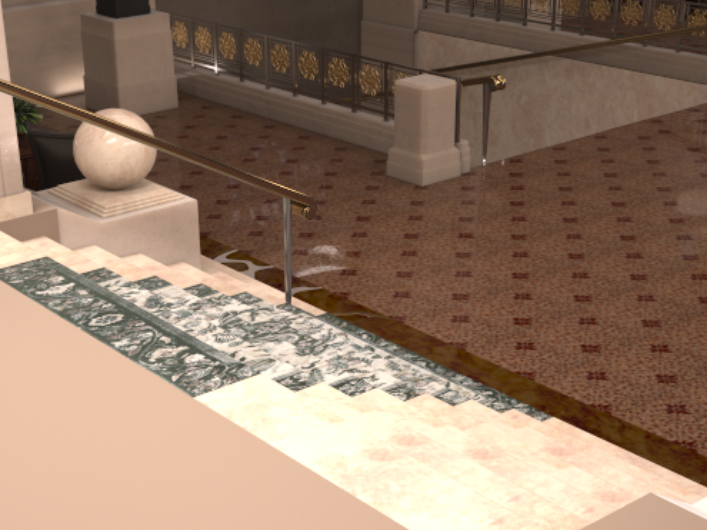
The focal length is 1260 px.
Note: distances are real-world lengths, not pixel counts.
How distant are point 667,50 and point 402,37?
4.05 meters

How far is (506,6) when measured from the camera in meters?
15.9

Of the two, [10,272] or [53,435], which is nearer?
[53,435]

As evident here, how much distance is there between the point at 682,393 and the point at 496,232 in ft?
9.11

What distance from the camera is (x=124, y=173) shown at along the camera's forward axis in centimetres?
749

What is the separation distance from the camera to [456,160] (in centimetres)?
1077

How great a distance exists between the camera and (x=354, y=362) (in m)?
6.03

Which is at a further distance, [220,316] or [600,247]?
[600,247]

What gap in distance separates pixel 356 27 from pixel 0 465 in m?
22.3

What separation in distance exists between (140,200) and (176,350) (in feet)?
8.07

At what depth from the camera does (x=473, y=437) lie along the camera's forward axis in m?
5.07

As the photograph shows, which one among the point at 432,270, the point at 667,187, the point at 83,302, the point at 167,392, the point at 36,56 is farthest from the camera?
the point at 36,56

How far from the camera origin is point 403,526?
3.97m

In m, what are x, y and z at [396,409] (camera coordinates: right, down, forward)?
(0.18, 0.61, 5.31)

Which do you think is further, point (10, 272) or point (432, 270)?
point (432, 270)

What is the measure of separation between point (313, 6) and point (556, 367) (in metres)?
18.7

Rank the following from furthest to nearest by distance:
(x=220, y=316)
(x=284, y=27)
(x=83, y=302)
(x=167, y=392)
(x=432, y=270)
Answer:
(x=284, y=27) → (x=432, y=270) → (x=220, y=316) → (x=83, y=302) → (x=167, y=392)

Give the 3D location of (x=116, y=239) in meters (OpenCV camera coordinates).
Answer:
(-1.39, -0.15, 7.34)

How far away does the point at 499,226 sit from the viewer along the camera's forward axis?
31.6ft

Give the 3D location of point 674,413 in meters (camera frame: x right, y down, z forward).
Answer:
(1.71, 0.80, 6.78)

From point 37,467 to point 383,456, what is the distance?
47.8 inches

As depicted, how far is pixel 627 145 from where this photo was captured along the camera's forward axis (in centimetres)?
1167

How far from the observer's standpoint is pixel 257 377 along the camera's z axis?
16.4ft
